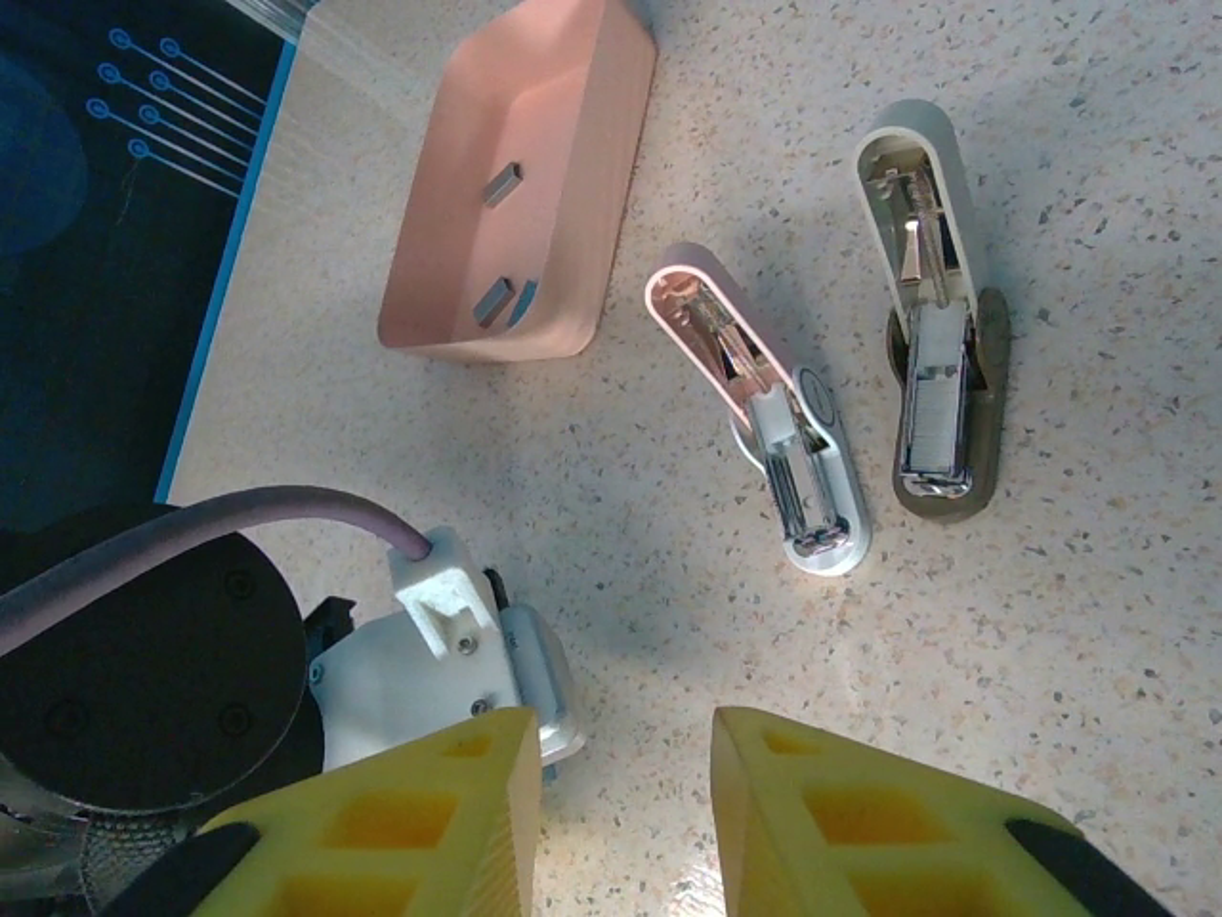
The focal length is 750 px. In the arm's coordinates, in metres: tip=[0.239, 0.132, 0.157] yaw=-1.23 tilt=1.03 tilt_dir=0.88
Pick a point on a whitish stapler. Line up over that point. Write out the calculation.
Whitish stapler: at (936, 344)
Where the gripper would land: (985, 745)
Error right in the picture ≈ 0.012 m (measured in the arm's xy plane; from this camera angle, the point appears left of the landing spot)
Error up in the picture ≈ 0.107 m
Picture right, in the arm's axes = (cos(yaw), sin(yaw)) = (cos(-1.23), sin(-1.23)) = (0.334, -0.942)
Picture up, in the arm's axes = (-sin(yaw), cos(yaw)) = (0.942, 0.334)
Move = error right · picture right + error up · picture up = 0.012 · (0.334, -0.942) + 0.107 · (0.942, 0.334) = (0.105, 0.024) m
Target = tip + move = (0.239, 0.132) + (0.105, 0.024) = (0.344, 0.156) m
Distance to move = √(0.105² + 0.024²) = 0.108 m
Lined up before moving (within 0.02 m)? 0.108 ≥ 0.02, so no
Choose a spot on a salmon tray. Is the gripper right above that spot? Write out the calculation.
Salmon tray: at (602, 172)
Where the gripper would land: (985, 745)
Error right in the picture ≈ -0.109 m
Error up in the picture ≈ 0.238 m
Picture right, in the arm's axes = (cos(yaw), sin(yaw)) = (cos(-1.23), sin(-1.23)) = (0.334, -0.942)
Picture up, in the arm's axes = (-sin(yaw), cos(yaw)) = (0.942, 0.334)
Move = error right · picture right + error up · picture up = -0.109 · (0.334, -0.942) + 0.238 · (0.942, 0.334) = (0.188, 0.182) m
Target = tip + move = (0.239, 0.132) + (0.188, 0.182) = (0.427, 0.314) m
Distance to move = √(0.188² + 0.182²) = 0.262 m
Lined up (within 0.02 m)? 0.262 ≥ 0.02, so no
